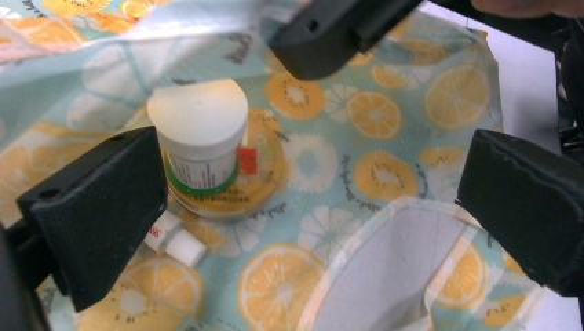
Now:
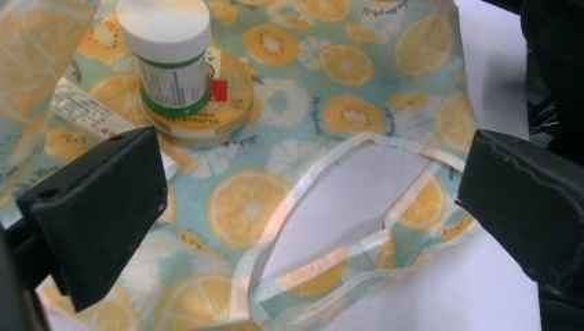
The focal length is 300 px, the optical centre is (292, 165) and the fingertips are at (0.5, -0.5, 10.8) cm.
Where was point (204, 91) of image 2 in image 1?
[233, 166]
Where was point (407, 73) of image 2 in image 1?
[438, 125]
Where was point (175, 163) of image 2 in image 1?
[202, 245]
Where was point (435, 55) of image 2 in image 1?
[471, 108]
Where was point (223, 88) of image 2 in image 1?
[252, 158]
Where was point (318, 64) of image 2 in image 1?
[346, 115]
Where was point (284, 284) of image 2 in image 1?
out of view
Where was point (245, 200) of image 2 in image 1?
[277, 282]
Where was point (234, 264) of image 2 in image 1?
out of view
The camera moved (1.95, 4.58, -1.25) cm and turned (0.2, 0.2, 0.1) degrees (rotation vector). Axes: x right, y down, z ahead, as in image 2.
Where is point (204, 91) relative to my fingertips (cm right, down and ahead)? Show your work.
Match in image 1: (233, 166)
Lens distortion: small
Corrected for the turn = (233, 166) rotated by (-0.2, -0.2, -0.1) degrees = (232, 167)
Disparity in y = 167 - 91 = 76 px
Pixels from centre = 167 - 165 = 2 px
Depth = (focal length · move down - pixels from centre · move ahead) / disparity = (300 · 4.58 - 2 · (-1.25)) / 76 = (1374 - (-2.5)) / 76 = 1376.5 / 76 = 18.1 cm
Right of the camera = (x - centre x) · depth / focal length = (204 - 292) · 18.1 / 300 = -5.3 cm
Down from the camera = (y - centre y) · depth / focal length = (91 - 165) · 18.1 / 300 = -4.5 cm
From the fingertips = (right, down, depth) - fingertips = (-5.3, -4.5, 18.1) - (0.5, -0.5, 10.8) = (-5.8, -4.0, 7.3) cm
Would closing now pinch that exact spot? no
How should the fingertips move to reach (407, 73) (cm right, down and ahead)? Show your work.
Match in image 1: (438, 125)
Lens distortion: small
Corrected for the turn = (438, 125) rotated by (-0.2, -0.2, -0.1) degrees = (437, 126)
Disparity in y = 126 - 73 = 53 px
Pixels from centre = 126 - 165 = -39 px
Depth = (focal length · move down - pixels from centre · move ahead) / disparity = (300 · 4.58 - (-39) · (-1.25)) / 53 = (1374 - 48.75) / 53 = 1325.25 / 53 = 25.0 cm
Right of the camera = (x - centre x) · depth / focal length = (407 - 292) · 25.0 / 300 = 9.6 cm
Down from the camera = (y - centre y) · depth / focal length = (73 - 165) · 25.0 / 300 = -7.7 cm
From the fingertips = (right, down, depth) - fingertips = (9.6, -7.7, 25.0) - (0.5, -0.5, 10.8) = (9.1, -7.2, 14.2) cm
Would closing now pinch that exact spot? no
